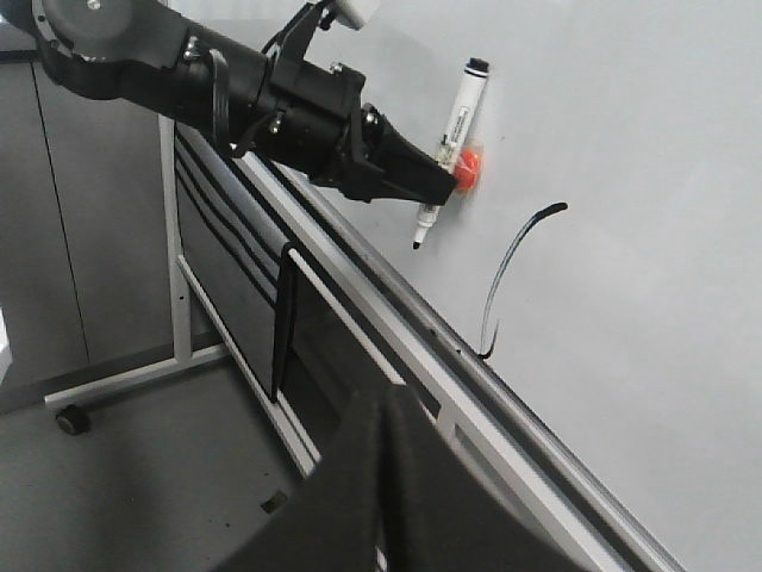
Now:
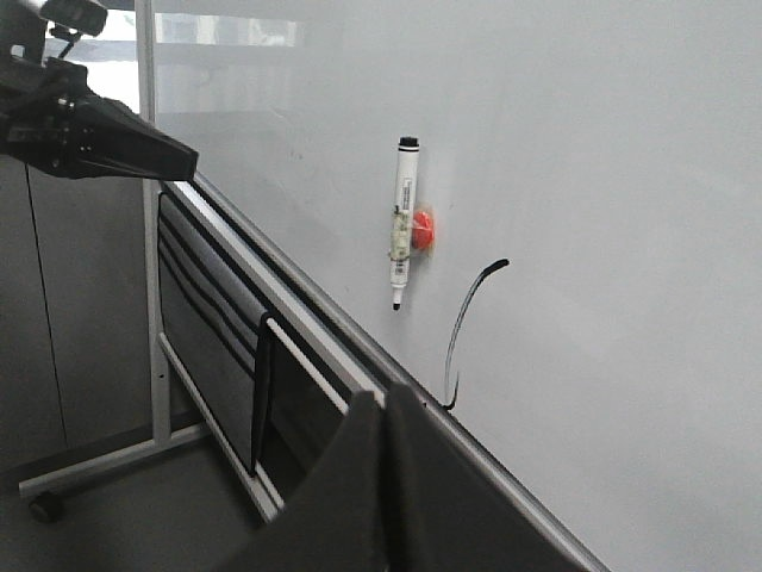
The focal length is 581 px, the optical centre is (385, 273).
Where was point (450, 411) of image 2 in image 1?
[486, 361]
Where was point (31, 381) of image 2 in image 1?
[52, 299]
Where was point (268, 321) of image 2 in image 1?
[290, 251]
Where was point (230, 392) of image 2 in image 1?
[251, 320]
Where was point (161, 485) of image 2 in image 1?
[183, 402]
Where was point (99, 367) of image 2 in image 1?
[119, 287]
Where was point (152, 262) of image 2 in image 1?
[169, 181]
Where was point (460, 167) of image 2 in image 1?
[516, 94]
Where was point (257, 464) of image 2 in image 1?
[278, 391]
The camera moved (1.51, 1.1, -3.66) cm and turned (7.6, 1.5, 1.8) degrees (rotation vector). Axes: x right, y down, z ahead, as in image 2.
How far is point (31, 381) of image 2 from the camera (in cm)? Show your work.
Match in image 1: (52, 299)
Lens distortion: small
With the camera's turn undone = (52, 299) rotated by (-7.6, -1.5, -1.8) degrees = (28, 389)
Disparity in y = 389 - 381 = 8 px, too small to triangulate
Depth by eye: about 110.9 cm
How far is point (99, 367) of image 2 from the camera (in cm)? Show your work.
Match in image 1: (119, 287)
Lens distortion: small
With the camera's turn undone = (119, 287) rotated by (-7.6, -1.5, -1.8) degrees = (99, 374)
Disparity in y = 374 - 367 = 7 px, too small to triangulate
Depth by eye: about 117.6 cm
